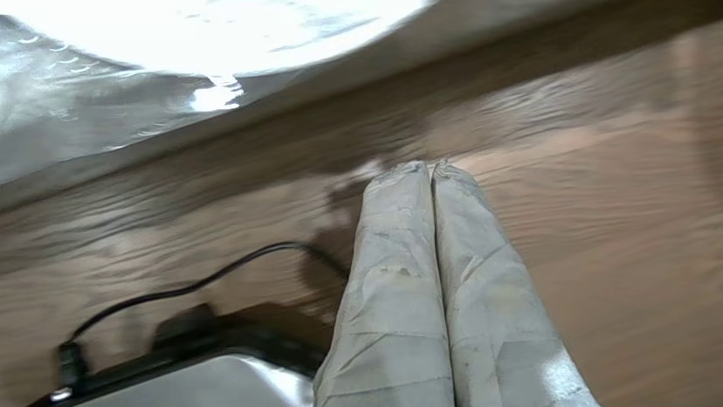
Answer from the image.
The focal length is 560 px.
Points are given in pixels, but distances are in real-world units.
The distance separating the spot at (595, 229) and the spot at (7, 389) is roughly 83.1cm.
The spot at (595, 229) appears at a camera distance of 73.9cm.
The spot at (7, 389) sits 77.9cm from the camera.
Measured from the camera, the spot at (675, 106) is 71.9cm away.
